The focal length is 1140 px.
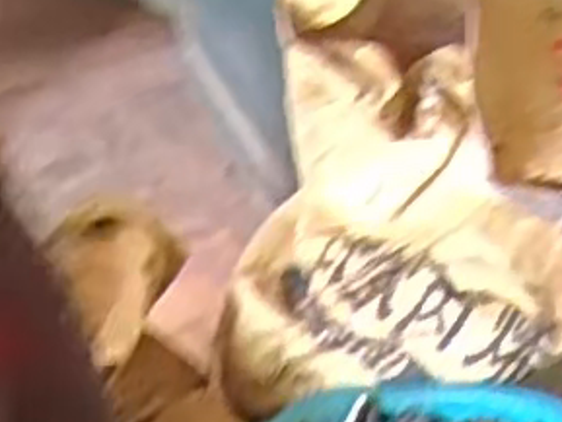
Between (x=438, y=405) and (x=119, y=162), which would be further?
(x=119, y=162)

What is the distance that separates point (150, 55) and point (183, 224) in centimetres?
65.1

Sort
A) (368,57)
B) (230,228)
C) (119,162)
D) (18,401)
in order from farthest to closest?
1. (119,162)
2. (230,228)
3. (368,57)
4. (18,401)

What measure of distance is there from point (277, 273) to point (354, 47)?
0.227 metres

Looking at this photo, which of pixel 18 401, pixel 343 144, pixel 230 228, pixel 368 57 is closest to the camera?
pixel 18 401

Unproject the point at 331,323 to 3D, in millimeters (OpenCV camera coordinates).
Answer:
(43, 96, 978)

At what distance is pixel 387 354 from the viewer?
92.2cm

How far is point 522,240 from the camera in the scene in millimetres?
929

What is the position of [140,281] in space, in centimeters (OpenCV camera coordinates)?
(-11.5, 5.8, 97.6)

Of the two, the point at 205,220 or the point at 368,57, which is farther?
the point at 205,220

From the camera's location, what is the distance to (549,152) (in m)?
0.841

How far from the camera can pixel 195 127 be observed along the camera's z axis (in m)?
1.852

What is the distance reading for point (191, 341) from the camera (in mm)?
1453

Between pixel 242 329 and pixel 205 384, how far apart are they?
0.371 feet

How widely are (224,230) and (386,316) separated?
0.694 metres

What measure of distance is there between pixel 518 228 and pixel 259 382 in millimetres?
261

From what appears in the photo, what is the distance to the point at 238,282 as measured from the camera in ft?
3.386

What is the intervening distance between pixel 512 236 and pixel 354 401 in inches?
7.32

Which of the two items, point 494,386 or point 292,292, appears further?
point 292,292

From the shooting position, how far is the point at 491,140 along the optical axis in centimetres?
82.4

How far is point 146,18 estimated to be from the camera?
219.5 centimetres

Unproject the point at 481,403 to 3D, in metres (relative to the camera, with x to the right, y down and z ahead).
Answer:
(0.155, 0.150, 0.879)

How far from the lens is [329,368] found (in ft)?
3.089
